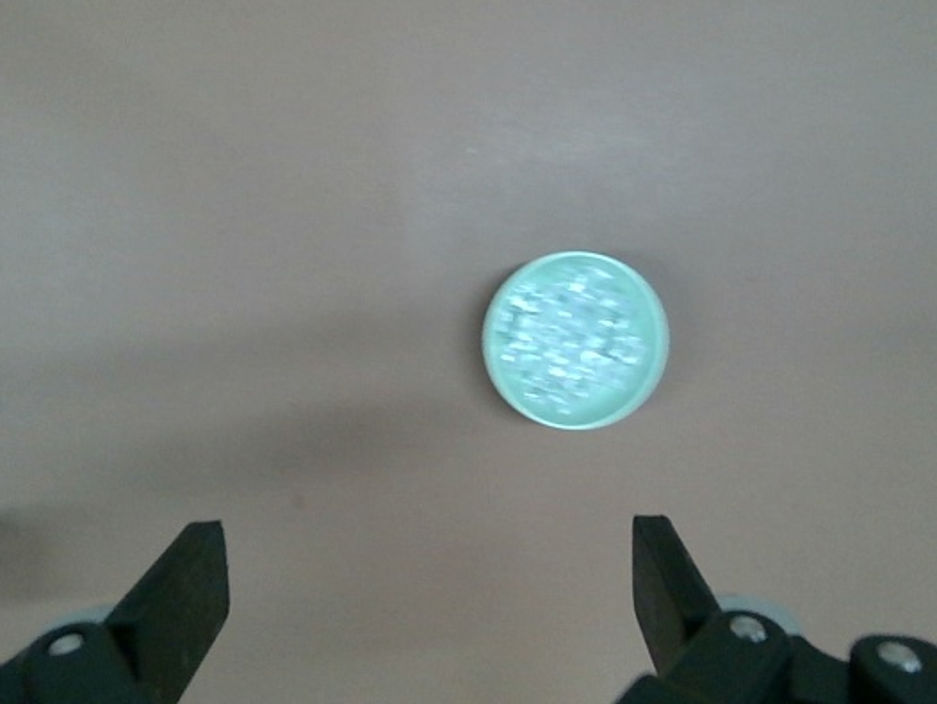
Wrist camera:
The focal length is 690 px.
**How far forward along the gripper's pointing direction does the ice at pixel (574, 334) sit relative to the gripper's fingertips?
Options: 0.377 metres | 0.220 metres**
0.377 metres

**Operator check: the ice at pixel (574, 334) left or right of TCP?
Options: left | right**
right

